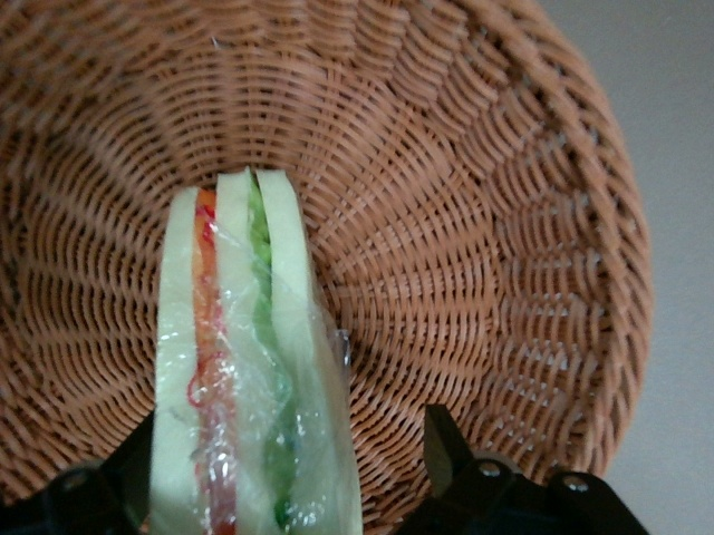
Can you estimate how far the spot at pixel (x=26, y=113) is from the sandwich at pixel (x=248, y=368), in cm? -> 14.2 centimeters
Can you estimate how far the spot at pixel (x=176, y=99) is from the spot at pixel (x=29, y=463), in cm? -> 17.4 centimeters
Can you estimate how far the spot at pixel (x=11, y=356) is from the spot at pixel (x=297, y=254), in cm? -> 15.1 centimeters
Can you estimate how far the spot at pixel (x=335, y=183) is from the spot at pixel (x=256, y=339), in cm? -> 8.3 centimeters
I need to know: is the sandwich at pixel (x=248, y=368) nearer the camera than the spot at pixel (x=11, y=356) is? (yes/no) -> yes
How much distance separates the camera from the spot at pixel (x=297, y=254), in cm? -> 14.7 centimeters
